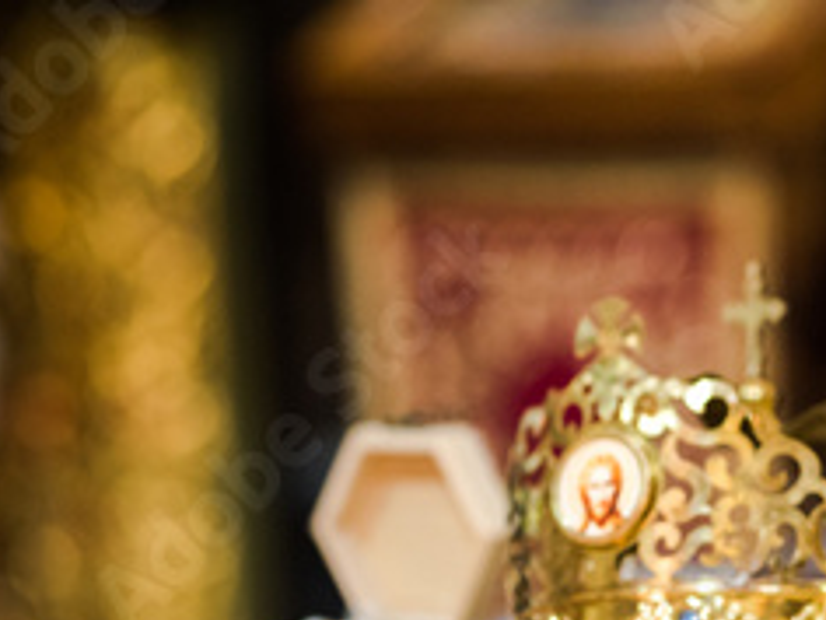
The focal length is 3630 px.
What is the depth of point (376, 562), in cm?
175.9
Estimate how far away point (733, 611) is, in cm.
147.1
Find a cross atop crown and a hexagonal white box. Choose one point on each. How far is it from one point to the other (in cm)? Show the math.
Cross atop crown: pixel (754, 320), depth ~ 151.3 cm
Hexagonal white box: pixel (393, 597), depth ~ 175.6 cm
Offset across the image ~ 21.2 cm
Depth offset = 175.6 - 151.3 = 24.3 cm
Distance = sqrt(offset across the image**2 + depth offset**2) = sqrt(21.2**2 + 24.3**2) = 32.2 cm
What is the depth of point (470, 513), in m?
1.70
